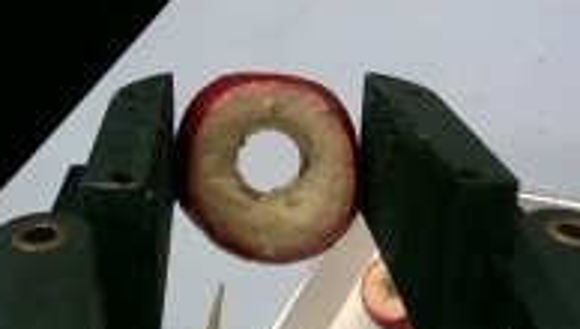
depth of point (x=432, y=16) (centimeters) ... 34.8
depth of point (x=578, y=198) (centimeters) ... 23.5
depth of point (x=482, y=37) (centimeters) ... 31.5
